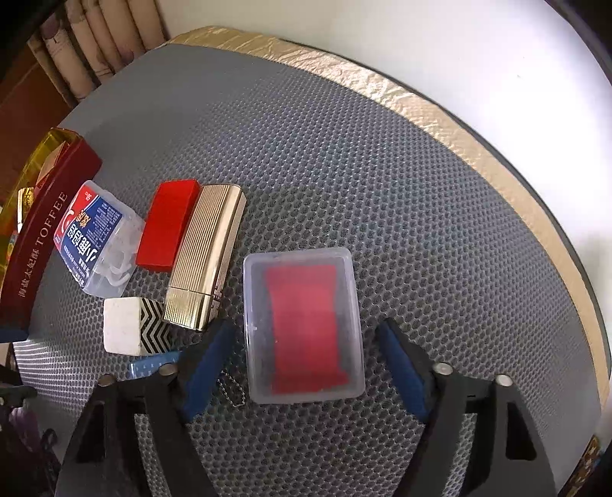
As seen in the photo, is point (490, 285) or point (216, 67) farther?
point (216, 67)

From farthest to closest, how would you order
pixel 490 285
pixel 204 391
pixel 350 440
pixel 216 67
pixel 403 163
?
pixel 216 67
pixel 403 163
pixel 490 285
pixel 350 440
pixel 204 391

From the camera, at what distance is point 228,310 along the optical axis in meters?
0.131

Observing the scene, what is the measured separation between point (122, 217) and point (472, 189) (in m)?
0.265

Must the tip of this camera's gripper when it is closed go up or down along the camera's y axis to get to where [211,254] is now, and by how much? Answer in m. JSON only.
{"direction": "up", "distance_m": 0.039}

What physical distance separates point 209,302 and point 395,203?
13.3 cm

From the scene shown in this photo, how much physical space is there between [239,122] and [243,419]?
0.229 meters

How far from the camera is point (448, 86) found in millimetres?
176

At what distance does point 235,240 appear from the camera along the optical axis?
0.136 metres

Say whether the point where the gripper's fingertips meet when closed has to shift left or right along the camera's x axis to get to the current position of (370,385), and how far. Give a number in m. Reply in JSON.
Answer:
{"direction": "right", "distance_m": 0.037}

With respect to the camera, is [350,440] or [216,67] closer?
[350,440]

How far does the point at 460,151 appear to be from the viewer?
17.2cm

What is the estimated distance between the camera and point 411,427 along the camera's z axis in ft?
0.350

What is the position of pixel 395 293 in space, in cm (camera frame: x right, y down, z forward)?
(5.6, 2.1, 13.5)

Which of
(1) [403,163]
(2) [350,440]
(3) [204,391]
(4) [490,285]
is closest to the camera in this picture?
(3) [204,391]

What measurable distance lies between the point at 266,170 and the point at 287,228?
0.050 metres

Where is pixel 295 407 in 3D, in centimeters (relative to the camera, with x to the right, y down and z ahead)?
(-0.4, 8.4, 11.4)

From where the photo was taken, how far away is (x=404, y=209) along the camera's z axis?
0.502 feet

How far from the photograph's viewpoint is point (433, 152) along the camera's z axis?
16.9 cm

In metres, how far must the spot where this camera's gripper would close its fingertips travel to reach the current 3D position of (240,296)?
0.041

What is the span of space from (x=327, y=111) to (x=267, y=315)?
0.181 m

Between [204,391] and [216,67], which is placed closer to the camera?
[204,391]

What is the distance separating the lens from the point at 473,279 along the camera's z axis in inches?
5.30

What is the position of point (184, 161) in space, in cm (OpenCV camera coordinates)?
(-10.0, -8.2, 16.8)

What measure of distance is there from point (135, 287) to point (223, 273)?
0.076 metres

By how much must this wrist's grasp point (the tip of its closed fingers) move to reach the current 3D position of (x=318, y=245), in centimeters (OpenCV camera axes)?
(0.8, -4.5, 1.3)

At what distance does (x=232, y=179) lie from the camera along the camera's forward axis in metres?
0.160
